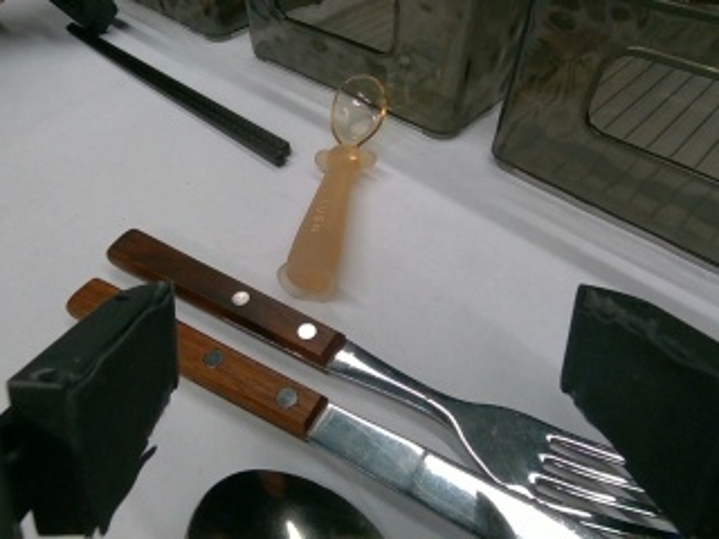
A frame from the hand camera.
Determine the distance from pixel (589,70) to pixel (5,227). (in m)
It's about 0.239m.
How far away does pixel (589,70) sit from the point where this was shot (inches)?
6.8in, roughly.
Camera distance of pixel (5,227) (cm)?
19.9cm.
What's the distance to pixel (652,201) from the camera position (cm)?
Roughly 18.3cm from the viewpoint.
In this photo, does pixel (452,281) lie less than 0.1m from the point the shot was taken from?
no
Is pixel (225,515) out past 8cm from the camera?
yes
